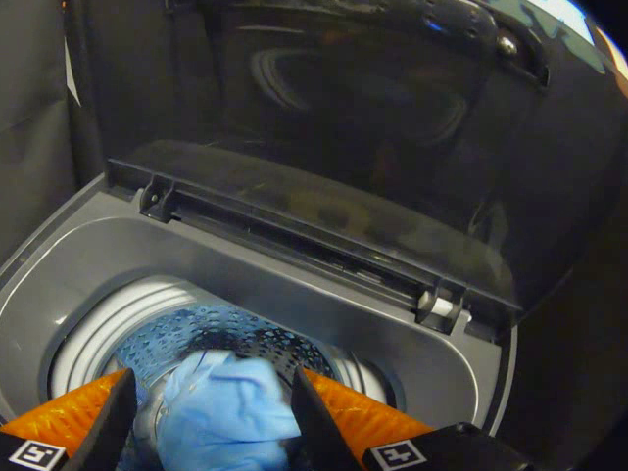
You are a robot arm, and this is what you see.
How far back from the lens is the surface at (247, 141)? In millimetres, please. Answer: Roughly 206mm.
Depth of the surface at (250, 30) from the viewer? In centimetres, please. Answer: 14.5cm.
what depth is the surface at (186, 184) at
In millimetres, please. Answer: It's roughly 241mm from the lens.
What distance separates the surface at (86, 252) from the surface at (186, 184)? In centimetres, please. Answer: I'd say 10.9cm.
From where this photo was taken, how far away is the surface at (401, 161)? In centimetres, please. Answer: Estimated at 18.6cm.
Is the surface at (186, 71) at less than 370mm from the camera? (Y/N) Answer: Y.
